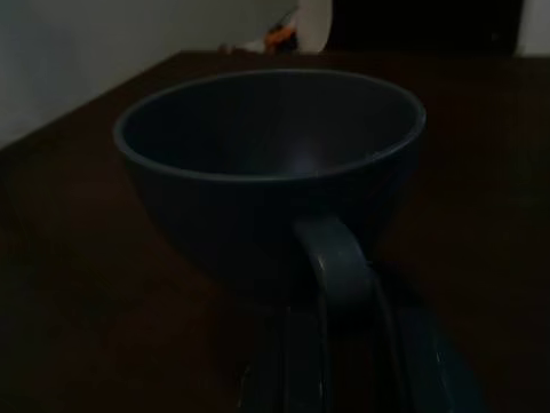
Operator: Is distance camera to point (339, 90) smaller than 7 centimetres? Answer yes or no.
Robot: No.
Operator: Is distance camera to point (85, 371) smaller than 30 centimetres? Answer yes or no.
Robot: Yes.
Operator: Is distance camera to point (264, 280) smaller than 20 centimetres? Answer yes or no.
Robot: Yes.
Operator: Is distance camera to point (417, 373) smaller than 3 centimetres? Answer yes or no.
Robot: No.
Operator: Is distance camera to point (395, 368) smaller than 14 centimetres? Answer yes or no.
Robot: Yes.
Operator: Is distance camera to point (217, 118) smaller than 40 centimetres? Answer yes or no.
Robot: Yes.
